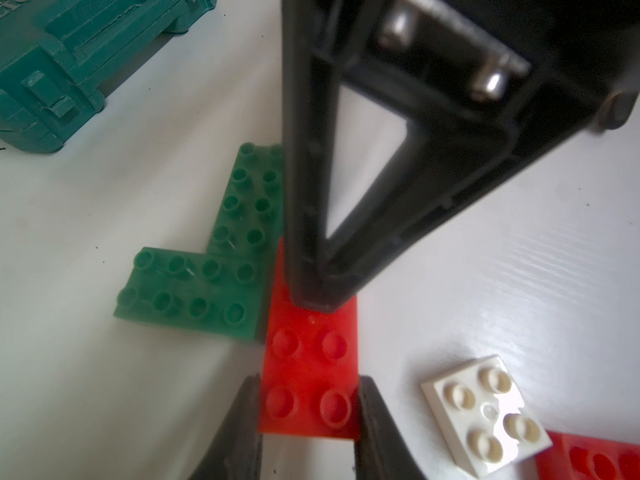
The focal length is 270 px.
does the spot at pixel x=502, y=290 sit closer to the lens than the spot at pixel x=429, y=207 does
A. Yes B. No
B. No
How much distance separates the camera from the spot at pixel x=475, y=380?
A. 222 millimeters B. 112 millimeters
B. 112 millimeters
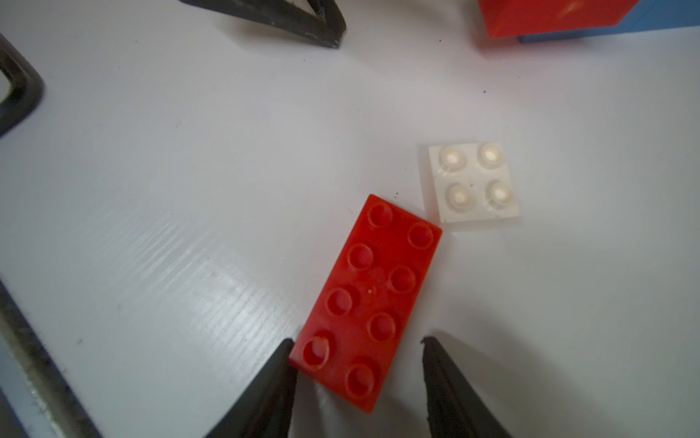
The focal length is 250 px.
does the spot at pixel x=320, y=42 sit closer to the lens than the spot at pixel x=241, y=209 does
A. Yes B. No
B. No
How much distance separates the camera from the spot at pixel x=551, y=188?
A. 120 millimeters B. 194 millimeters
A. 120 millimeters
